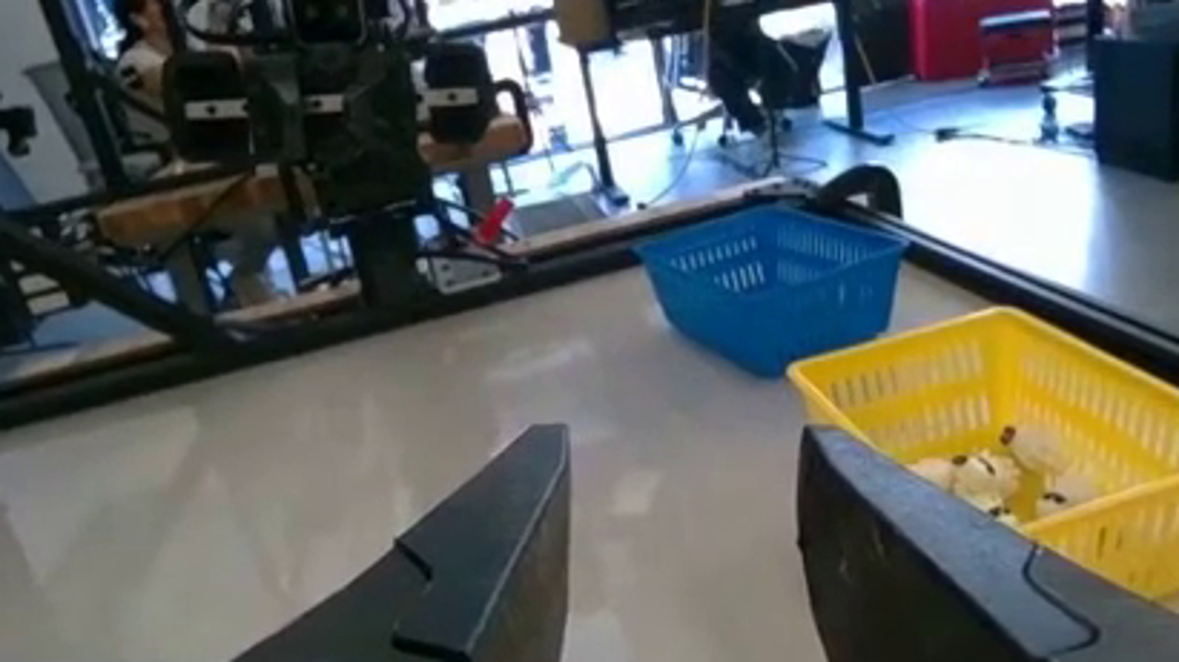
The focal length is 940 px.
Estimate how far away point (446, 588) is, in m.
0.07
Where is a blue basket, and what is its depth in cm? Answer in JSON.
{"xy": [790, 308], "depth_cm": 51.9}
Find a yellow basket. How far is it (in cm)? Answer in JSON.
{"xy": [939, 385], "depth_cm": 42.3}
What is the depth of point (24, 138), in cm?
225.3
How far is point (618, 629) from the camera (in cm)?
35.0
